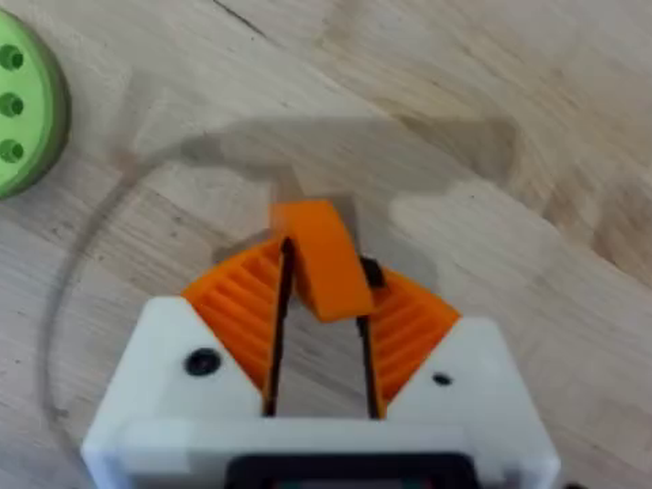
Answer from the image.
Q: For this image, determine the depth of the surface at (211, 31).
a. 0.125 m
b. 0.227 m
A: b.
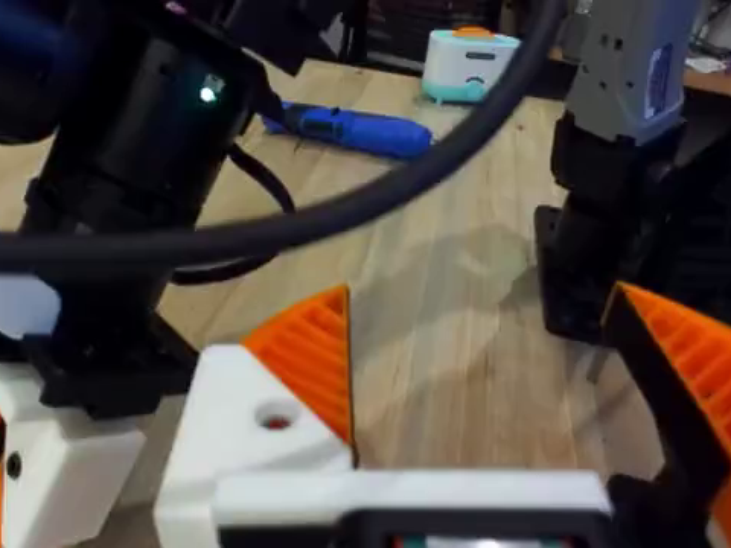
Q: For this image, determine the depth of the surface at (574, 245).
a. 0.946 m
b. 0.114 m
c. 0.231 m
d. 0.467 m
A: d.
